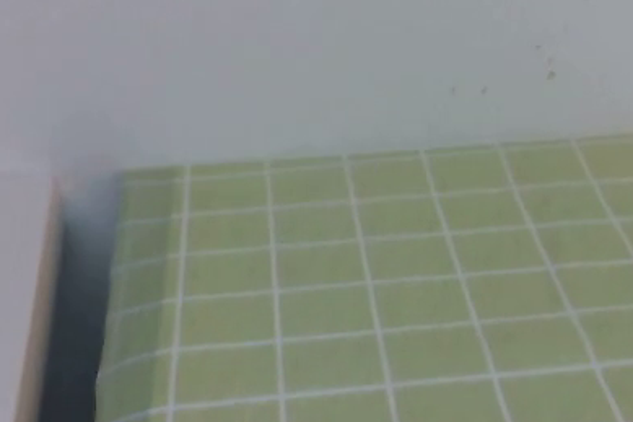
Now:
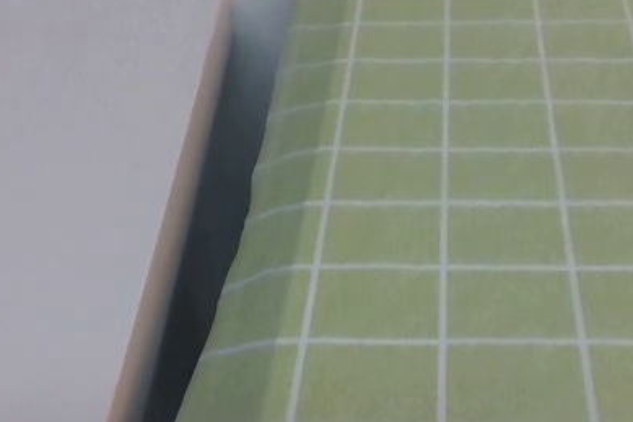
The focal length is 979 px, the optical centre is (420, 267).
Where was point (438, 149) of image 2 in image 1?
[272, 340]
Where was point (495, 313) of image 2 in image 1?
out of view
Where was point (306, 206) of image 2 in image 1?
[150, 414]
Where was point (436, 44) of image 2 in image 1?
[262, 231]
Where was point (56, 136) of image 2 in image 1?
out of view
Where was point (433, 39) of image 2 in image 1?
[259, 226]
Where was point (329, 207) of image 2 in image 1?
[173, 413]
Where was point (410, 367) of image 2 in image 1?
out of view
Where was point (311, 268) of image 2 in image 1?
out of view
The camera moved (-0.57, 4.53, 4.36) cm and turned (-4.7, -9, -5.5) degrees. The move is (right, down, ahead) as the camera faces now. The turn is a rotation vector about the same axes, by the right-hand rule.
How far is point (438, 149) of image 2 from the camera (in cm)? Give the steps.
Match in image 1: (272, 340)
Lens distortion: small
With the camera's turn undone = (272, 340) rotated by (4.7, 9, 5.5) degrees = (425, 252)
Disparity in y = 252 − 149 = 103 px
Pixels from centre = 252 − 267 = -15 px
Depth = (focal length × move down − pixels from centre × move ahead) / disparity = (979 × 4.53 − (-15) × 4.36) / 103 = (4434.87 − (-65.4)) / 103 = 4500.27 / 103 = 43.7 cm
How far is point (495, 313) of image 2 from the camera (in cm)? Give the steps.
Match in image 1: out of view, so can't triangulate
Estimated depth ≈ 35.4 cm
